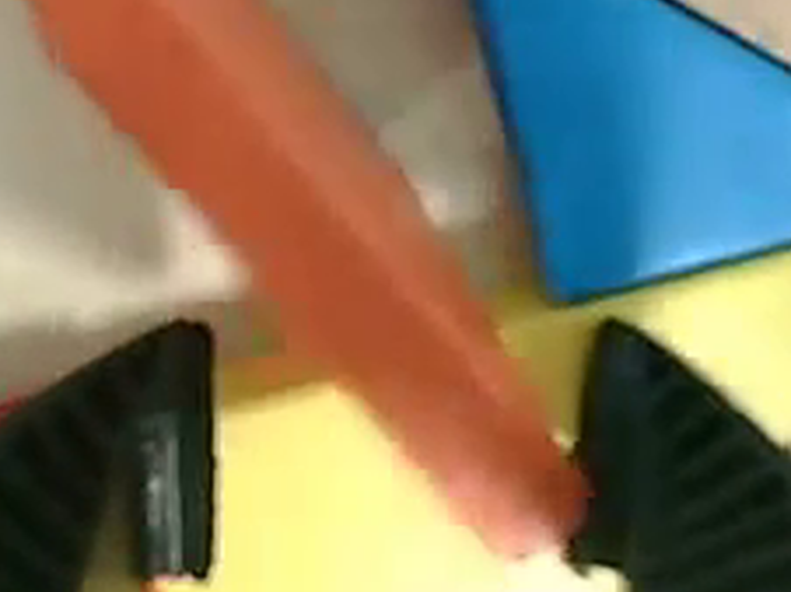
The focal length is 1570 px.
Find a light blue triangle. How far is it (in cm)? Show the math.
Pixel: (670, 134)
Edge pixels: (563, 298), (716, 30)
Apparent size = √((716 - 563)² + (298 - 30)²) = 309 px
Physical size ≈ 2.4 cm
Depth = focal length × physical size / apparent size = 1570 × 2.4 / 309 = 12.2 cm
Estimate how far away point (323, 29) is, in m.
0.123
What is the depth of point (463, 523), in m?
0.117
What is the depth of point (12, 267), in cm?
13.0
